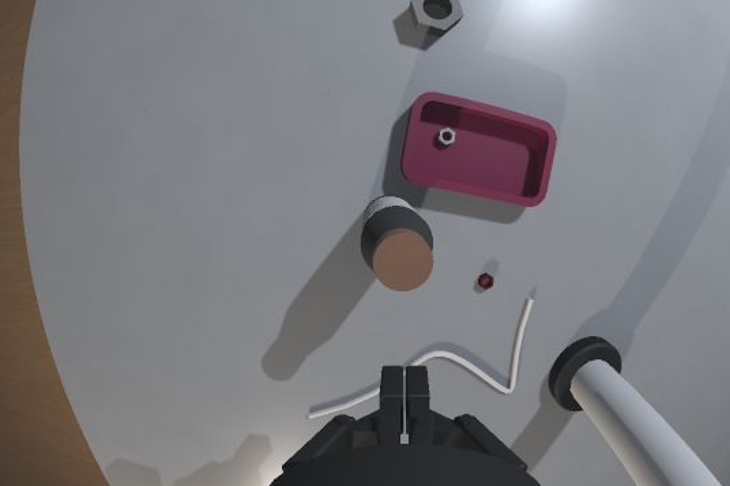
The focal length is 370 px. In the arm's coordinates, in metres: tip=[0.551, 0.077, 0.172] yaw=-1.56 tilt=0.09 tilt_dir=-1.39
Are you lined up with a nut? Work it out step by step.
Nut: pixel (489, 283)
Spot straight below the gripper: (386, 273)
Error right in the image: about 0.094 m
Error up in the image: about -0.011 m
Image right, in the arm's axes = (cos(yaw), sin(yaw)) = (cos(-1.56), sin(-1.56)) = (0.011, -1.000)
Image up, in the arm's axes = (-sin(yaw), cos(yaw)) = (1.000, 0.011)
Move = error right * image right + error up * image up = 0.094 * (0.011, -1.000) + (-0.011) * (1.000, 0.011) = (-0.010, -0.094) m
New position = tip + move = (0.551, 0.077) + (-0.010, -0.094) = (0.541, -0.017) m
Length of the move = sqrt((-0.010)^2 + (-0.094)^2) = 0.095 m
Lined up (within 0.02 m)? 0.095 >= 0.02, so no
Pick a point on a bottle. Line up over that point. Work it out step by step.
Bottle: pixel (399, 247)
Spot straight below the gripper: (386, 273)
Error right in the image: about 0.001 m
Error up in the image: about 0.055 m
Image right, in the arm's axes = (cos(yaw), sin(yaw)) = (cos(-1.56), sin(-1.56)) = (0.011, -1.000)
Image up, in the arm's axes = (-sin(yaw), cos(yaw)) = (1.000, 0.011)
Move = error right * image right + error up * image up = 0.001 * (0.011, -1.000) + 0.055 * (1.000, 0.011) = (0.055, 0.000) m
New position = tip + move = (0.551, 0.077) + (0.055, 0.000) = (0.606, 0.077) m
Length of the move = sqrt(0.055^2 + 0.000^2) = 0.055 m
Lined up before the move (within 0.02 m)? 0.055 >= 0.02, so no
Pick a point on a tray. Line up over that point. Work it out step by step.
Tray: pixel (478, 150)
Spot straight below the gripper: (386, 273)
Error right in the image: about 0.078 m
Error up in the image: about 0.108 m
Image right, in the arm's axes = (cos(yaw), sin(yaw)) = (cos(-1.56), sin(-1.56)) = (0.011, -1.000)
Image up, in the arm's axes = (-sin(yaw), cos(yaw)) = (1.000, 0.011)
Move = error right * image right + error up * image up = 0.078 * (0.011, -1.000) + 0.108 * (1.000, 0.011) = (0.109, -0.077) m
New position = tip + move = (0.551, 0.077) + (0.109, -0.077) = (0.660, 0.000) m
Length of the move = sqrt(0.109^2 + (-0.077)^2) = 0.133 m
Lined up before the move (within 0.02 m)? 0.133 >= 0.02, so no
